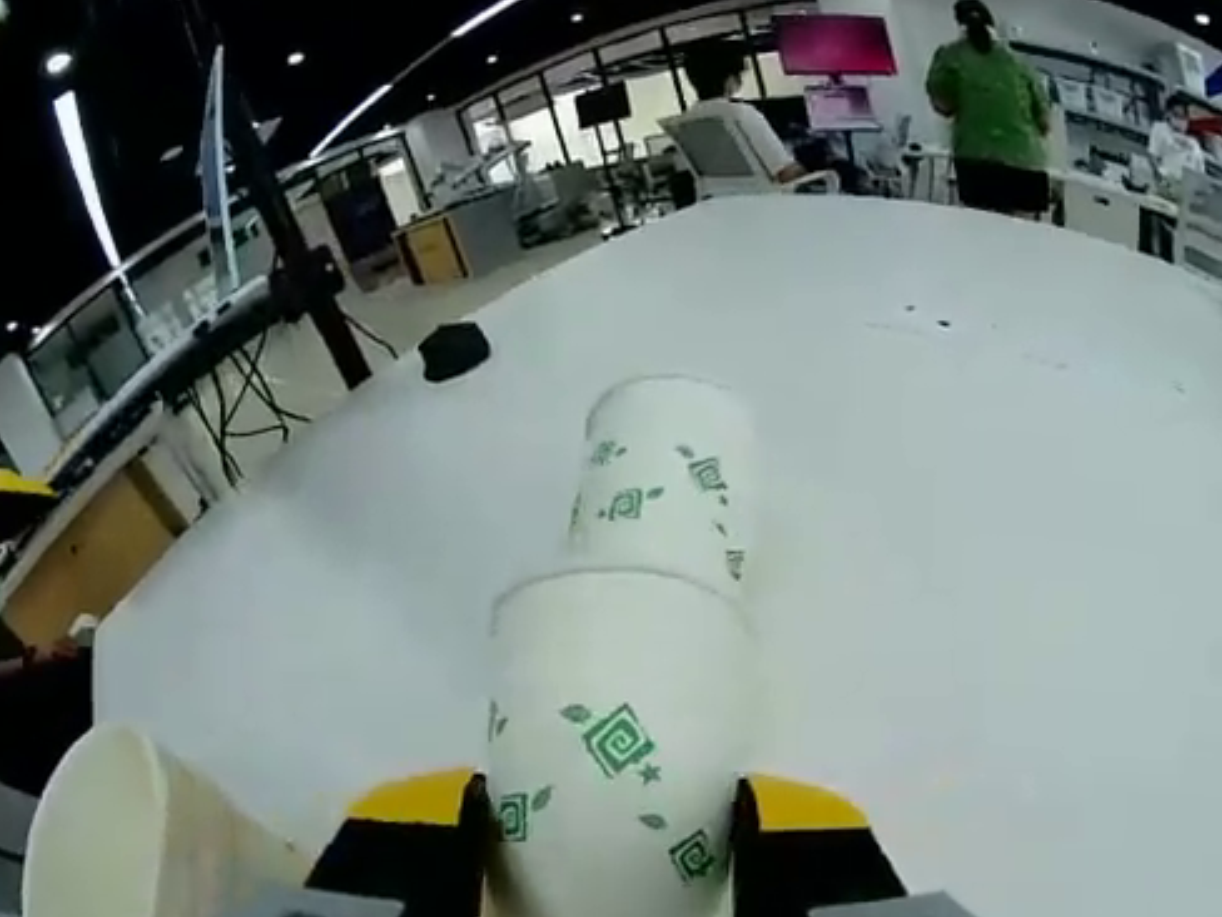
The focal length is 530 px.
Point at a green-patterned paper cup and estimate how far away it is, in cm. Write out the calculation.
Pixel: (667, 474)
Edge pixels: (584, 464), (754, 494)
Apparent size = √((754 − 584)² + (494 − 464)²) = 173 px
True size ≈ 4.8 cm
Depth = focal length × true size / apparent size = 530 × 4.8 / 173 = 14.7 cm
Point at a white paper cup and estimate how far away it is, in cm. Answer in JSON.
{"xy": [622, 705], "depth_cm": 9.6}
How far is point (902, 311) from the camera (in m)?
0.344
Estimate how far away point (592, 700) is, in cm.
9.7
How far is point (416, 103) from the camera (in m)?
4.245
